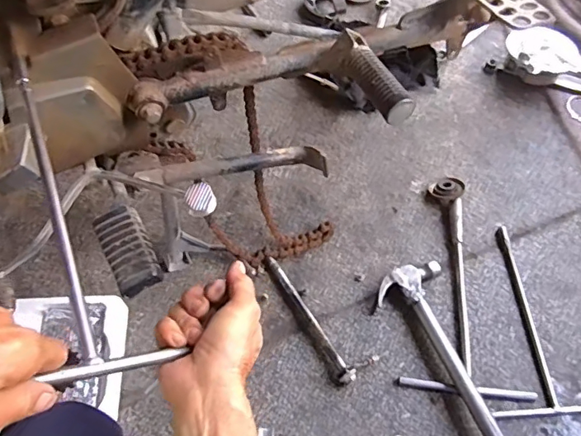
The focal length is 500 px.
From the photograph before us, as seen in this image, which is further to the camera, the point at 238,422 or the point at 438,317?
the point at 438,317

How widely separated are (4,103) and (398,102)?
1.156 ft

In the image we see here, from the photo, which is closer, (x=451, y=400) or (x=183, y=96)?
(x=183, y=96)

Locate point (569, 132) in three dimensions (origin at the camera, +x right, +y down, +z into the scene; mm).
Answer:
(532, -163, 953)

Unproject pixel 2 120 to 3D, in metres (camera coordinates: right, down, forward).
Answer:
(-0.256, -0.087, 0.442)

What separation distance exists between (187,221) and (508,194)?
1.866ft

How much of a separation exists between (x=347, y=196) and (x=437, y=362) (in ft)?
1.017

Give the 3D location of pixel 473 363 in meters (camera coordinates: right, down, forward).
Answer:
(0.273, 0.217, 0.743)

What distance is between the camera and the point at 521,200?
0.881 meters

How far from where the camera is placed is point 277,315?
77.7 cm

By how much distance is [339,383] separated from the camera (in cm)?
73.0

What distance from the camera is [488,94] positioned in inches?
39.16

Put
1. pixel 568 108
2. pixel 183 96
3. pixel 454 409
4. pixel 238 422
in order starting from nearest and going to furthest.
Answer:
pixel 238 422 < pixel 183 96 < pixel 454 409 < pixel 568 108

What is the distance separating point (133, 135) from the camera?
1.818ft

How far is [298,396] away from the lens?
2.381 ft

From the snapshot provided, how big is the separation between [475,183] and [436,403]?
1.288 ft

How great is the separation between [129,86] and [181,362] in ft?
0.952

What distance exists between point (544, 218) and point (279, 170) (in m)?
0.469

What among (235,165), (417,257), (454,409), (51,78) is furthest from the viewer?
(417,257)

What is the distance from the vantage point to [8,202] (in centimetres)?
48.6

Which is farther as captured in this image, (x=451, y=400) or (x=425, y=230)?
(x=425, y=230)

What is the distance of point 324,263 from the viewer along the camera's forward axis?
0.819 m

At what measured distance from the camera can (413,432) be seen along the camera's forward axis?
0.701 m
